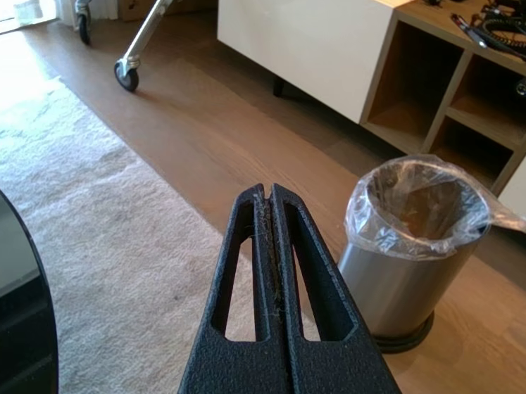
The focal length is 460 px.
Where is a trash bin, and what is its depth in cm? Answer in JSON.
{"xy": [422, 212], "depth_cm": 83.1}
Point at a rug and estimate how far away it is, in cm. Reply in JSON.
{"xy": [129, 245], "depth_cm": 105.2}
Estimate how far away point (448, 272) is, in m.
0.74
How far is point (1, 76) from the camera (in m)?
1.52
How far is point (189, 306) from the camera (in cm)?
94.9
